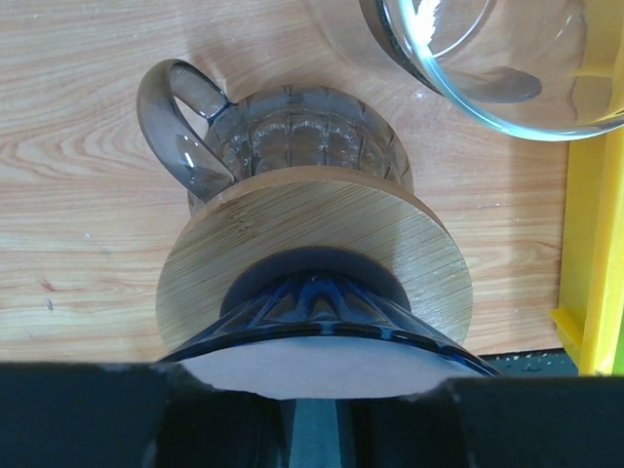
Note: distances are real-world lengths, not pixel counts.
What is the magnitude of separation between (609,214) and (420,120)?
9.5 centimetres

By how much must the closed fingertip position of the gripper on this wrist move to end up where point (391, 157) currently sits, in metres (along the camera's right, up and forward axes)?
(0.034, 0.052, 0.036)

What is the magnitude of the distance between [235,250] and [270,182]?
2.2 centimetres

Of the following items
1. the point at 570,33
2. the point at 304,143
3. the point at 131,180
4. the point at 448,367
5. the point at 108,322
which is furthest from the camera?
the point at 108,322

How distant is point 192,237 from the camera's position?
0.389 ft

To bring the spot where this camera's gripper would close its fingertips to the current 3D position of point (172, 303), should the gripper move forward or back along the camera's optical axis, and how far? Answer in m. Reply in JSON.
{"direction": "back", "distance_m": 0.021}

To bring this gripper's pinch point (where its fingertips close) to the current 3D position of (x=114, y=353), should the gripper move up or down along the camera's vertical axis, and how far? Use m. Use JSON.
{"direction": "down", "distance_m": 0.060}

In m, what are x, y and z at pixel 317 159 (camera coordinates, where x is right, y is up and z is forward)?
(0.002, 0.027, 0.154)

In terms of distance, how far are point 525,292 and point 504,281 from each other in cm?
1.8

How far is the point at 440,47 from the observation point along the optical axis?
0.642 feet

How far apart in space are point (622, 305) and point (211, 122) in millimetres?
210

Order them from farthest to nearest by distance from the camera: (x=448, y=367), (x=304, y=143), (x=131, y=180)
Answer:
(x=131, y=180) > (x=304, y=143) > (x=448, y=367)

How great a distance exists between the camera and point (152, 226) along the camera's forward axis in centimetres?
23.4

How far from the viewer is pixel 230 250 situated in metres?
0.120

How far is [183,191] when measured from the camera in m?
0.225

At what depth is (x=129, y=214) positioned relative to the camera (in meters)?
0.230

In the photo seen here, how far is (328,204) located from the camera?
11.4cm

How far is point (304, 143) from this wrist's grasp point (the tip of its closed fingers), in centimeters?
5.4

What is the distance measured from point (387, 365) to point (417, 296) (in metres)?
0.059

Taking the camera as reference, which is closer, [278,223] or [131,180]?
[278,223]

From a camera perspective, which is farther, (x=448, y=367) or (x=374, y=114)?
(x=374, y=114)

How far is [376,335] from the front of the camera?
0.077 m

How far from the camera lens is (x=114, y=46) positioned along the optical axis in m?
0.190

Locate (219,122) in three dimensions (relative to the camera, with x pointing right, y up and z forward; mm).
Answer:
(-39, 48, 182)

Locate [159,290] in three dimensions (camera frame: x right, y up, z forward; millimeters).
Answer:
(-46, -17, 127)

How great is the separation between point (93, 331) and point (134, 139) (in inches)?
5.24

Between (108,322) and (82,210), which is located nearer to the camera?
(82,210)
